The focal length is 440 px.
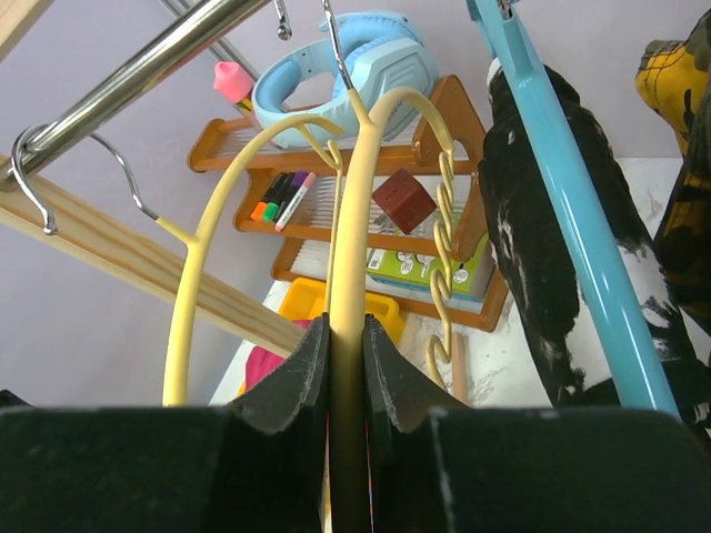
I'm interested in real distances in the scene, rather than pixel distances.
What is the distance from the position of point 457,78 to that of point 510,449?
0.49m

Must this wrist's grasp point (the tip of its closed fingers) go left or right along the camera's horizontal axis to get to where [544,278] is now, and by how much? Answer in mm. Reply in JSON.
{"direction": "right", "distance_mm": 85}

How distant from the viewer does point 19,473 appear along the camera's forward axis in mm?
31

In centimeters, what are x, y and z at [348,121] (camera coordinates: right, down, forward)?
(-0.5, -14.3, 42.5)

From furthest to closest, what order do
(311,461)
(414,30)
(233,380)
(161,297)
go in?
(233,380) > (414,30) > (161,297) > (311,461)

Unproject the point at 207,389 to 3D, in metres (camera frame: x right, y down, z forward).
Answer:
(-0.310, 0.258, 0.916)

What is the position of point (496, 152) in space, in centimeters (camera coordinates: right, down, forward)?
(7.6, -6.1, 23.2)

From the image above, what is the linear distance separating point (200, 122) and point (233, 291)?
66.8 centimetres

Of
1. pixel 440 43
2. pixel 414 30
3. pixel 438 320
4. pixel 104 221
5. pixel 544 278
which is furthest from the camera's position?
pixel 438 320

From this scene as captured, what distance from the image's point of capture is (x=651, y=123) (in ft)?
1.85

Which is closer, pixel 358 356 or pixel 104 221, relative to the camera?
pixel 358 356

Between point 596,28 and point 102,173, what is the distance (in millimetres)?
751

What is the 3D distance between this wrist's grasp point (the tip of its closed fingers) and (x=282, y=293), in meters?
0.79

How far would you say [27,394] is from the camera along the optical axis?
70.5 centimetres

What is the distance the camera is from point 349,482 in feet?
0.34

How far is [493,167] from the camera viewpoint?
23.1 centimetres

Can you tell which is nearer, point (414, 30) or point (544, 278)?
point (544, 278)

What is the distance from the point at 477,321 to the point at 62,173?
68.8 centimetres

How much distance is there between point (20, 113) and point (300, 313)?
0.54 metres

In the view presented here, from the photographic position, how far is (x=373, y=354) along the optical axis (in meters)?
0.11

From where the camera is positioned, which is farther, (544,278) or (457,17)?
(457,17)

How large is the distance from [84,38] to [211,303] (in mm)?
664

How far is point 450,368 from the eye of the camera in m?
0.63

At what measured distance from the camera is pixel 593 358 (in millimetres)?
164

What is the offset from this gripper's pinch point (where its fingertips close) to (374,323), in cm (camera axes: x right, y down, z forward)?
(0.9, -0.3, -1.2)

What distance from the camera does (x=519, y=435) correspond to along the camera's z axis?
1.29 inches

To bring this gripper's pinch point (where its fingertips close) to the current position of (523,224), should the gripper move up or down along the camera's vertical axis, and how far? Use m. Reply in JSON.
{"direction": "up", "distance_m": 0.041}
